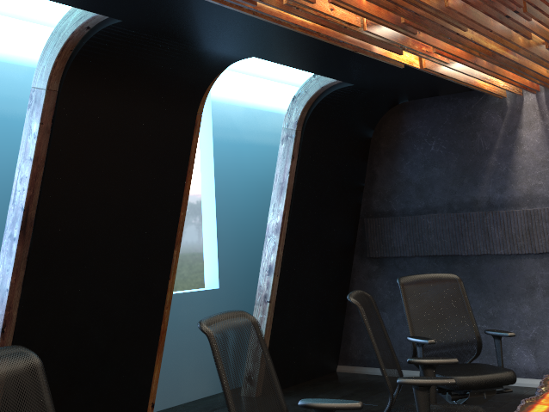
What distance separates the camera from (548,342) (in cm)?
825

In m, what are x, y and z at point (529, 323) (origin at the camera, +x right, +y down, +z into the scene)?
(2.58, 1.15, 8.35)

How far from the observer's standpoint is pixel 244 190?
914 cm

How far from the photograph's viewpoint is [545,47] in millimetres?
6045

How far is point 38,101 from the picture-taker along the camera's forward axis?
5.26m

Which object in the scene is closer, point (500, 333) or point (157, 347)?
point (500, 333)

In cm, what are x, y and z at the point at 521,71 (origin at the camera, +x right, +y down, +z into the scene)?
(223, -121, 689)

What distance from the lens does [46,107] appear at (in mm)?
5256

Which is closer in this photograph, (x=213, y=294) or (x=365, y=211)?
(x=213, y=294)

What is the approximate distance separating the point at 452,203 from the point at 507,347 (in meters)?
1.54

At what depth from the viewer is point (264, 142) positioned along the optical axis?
31.4 ft

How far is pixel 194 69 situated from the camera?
20.3 feet

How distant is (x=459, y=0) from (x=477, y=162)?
156 inches

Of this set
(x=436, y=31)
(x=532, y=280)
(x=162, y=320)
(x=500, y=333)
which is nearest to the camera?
(x=436, y=31)

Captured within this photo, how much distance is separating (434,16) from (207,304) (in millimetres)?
4549

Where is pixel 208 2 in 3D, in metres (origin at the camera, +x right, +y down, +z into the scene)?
(-0.41, -1.28, 4.66)

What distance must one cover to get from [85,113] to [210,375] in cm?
382

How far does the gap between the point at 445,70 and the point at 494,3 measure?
2.08 meters

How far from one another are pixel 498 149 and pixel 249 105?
9.61ft

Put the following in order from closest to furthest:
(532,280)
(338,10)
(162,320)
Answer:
(338,10), (162,320), (532,280)

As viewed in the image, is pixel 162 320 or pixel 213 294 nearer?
pixel 162 320

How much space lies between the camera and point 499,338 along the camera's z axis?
605cm

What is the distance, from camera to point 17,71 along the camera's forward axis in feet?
21.1
